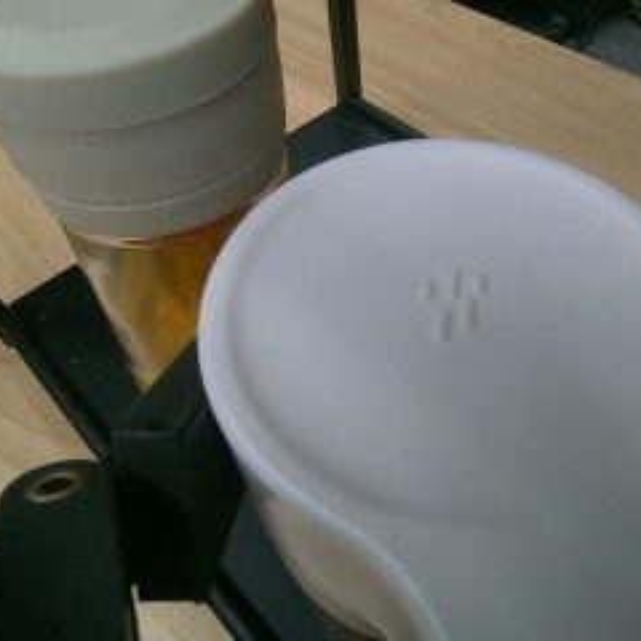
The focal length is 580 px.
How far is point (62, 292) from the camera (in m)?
0.236
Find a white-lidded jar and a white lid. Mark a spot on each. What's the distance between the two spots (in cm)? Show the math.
White-lidded jar: at (124, 89), depth: about 8.7 cm
White lid: at (60, 62), depth: about 8.5 cm
Offset in the image plane: about 0.9 cm
Depth offset = 8.7 - 8.5 = 0.2 cm
Straight-line distance = sqrt(offset in the image plane^2 + depth offset^2) = sqrt(0.9^2 + 0.2^2) = 0.9 cm
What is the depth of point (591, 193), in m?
0.065
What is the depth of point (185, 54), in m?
0.088
